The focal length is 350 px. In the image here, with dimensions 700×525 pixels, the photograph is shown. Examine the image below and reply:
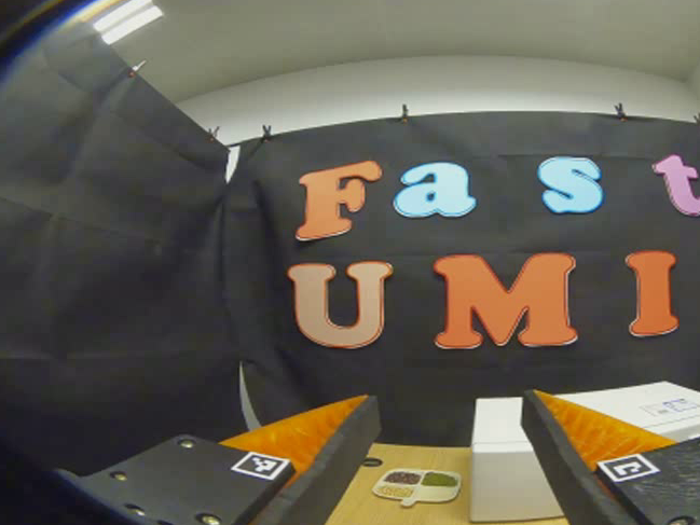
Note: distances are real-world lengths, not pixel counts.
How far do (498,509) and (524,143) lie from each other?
110.7 centimetres

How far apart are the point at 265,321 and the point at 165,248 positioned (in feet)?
1.407

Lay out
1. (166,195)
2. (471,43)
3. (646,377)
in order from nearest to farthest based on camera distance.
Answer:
(646,377) → (166,195) → (471,43)

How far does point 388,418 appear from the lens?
914 mm

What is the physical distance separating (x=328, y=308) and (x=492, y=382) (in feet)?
1.740

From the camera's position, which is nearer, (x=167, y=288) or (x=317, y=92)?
(x=167, y=288)

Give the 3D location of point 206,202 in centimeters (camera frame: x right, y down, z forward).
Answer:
(-55.9, -25.1, 122.4)

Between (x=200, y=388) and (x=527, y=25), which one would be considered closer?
(x=200, y=388)

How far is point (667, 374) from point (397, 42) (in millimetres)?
2493

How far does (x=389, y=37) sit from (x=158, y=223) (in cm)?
191.7

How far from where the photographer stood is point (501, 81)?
66.08 inches

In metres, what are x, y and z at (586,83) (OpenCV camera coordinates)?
(1.390, -1.318, 1.506)

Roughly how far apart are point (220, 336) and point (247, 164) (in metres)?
0.805

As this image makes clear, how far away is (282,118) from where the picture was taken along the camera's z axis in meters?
2.017

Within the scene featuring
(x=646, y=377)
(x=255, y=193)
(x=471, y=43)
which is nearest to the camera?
(x=646, y=377)

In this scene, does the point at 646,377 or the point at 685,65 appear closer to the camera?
the point at 646,377

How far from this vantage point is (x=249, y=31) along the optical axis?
5.840ft

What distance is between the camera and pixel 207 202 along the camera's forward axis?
1.229 metres

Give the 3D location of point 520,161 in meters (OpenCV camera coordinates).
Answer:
(0.508, -0.361, 0.919)

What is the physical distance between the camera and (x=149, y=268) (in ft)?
2.930

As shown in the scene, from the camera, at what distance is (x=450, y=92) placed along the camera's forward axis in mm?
1747

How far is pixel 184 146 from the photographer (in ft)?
3.839

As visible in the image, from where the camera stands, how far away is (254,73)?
2.190 m
